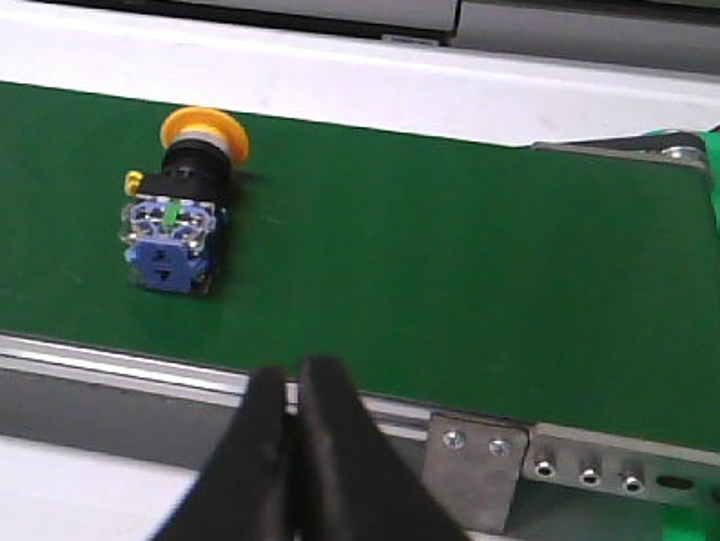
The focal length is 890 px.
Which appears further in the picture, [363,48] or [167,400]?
[363,48]

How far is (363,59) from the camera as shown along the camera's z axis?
57.3 cm

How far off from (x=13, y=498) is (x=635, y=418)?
0.237 meters

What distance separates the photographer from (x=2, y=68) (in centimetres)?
54.8

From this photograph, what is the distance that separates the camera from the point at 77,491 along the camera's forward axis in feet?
1.185

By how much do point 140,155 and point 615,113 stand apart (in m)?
0.296

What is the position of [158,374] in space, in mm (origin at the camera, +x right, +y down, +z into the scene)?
(-74, 38, 327)

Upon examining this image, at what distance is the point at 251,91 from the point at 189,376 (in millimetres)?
265

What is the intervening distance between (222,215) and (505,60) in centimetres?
29.2

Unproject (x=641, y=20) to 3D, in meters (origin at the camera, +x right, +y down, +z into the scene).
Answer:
(0.174, -0.155, 0.562)

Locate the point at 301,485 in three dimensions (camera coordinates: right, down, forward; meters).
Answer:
(-0.006, 0.022, 0.094)

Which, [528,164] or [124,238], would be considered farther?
[528,164]

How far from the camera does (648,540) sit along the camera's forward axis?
36.5 centimetres

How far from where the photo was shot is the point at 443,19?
1.903ft

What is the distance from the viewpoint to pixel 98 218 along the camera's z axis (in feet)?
1.211

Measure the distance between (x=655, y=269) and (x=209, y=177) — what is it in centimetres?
18.1

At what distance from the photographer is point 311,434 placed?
0.308 ft

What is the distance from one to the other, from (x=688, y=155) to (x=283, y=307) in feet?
0.666

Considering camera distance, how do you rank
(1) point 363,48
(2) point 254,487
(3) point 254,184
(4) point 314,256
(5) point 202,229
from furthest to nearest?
(1) point 363,48
(3) point 254,184
(4) point 314,256
(5) point 202,229
(2) point 254,487

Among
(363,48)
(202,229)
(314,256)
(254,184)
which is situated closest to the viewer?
(202,229)

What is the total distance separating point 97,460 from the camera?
371 mm

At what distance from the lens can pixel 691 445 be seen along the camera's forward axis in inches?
12.30

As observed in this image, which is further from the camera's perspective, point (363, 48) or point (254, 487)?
point (363, 48)
